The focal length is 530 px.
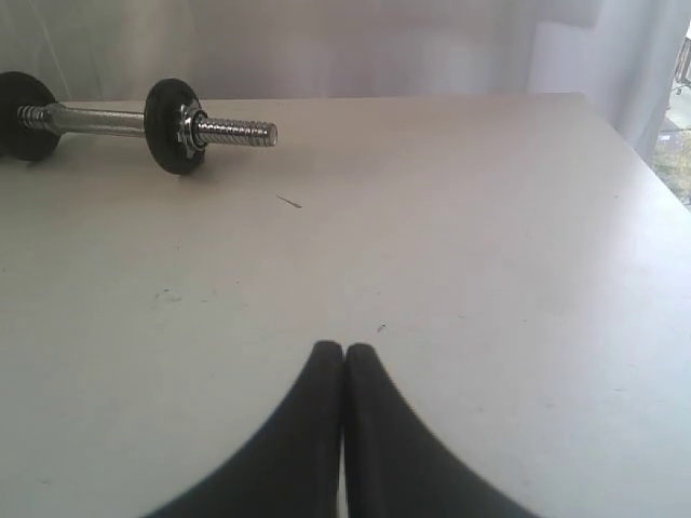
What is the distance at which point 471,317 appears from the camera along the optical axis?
36.4cm

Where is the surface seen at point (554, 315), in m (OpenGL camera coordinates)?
(0.141, -0.054, -0.360)

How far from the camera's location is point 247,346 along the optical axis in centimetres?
35.6

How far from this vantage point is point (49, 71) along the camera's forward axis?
77.5 cm

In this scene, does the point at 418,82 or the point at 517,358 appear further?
the point at 418,82

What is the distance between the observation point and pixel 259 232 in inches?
18.34

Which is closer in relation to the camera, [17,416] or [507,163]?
[17,416]

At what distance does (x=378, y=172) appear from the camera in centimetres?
54.1

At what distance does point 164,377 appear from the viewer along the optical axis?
1.118ft

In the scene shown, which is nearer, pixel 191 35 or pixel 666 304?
pixel 666 304

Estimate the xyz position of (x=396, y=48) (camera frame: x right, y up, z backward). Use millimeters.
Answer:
(71, 255, -724)

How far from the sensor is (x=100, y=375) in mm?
346

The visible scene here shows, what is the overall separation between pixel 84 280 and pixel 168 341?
0.12 meters

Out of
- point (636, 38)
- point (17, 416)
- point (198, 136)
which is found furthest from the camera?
point (636, 38)

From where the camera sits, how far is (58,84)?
0.79m

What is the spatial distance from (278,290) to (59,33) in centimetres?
58.0

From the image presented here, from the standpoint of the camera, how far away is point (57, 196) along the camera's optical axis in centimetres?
54.3

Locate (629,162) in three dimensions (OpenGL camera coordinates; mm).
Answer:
(275, 71, -517)

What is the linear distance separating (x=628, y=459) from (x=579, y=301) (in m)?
0.12

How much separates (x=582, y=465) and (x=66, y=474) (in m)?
0.27

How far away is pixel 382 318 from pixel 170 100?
299 mm

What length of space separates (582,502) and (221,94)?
67.8 centimetres

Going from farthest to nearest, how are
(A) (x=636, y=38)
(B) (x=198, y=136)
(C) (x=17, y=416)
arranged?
(A) (x=636, y=38)
(B) (x=198, y=136)
(C) (x=17, y=416)
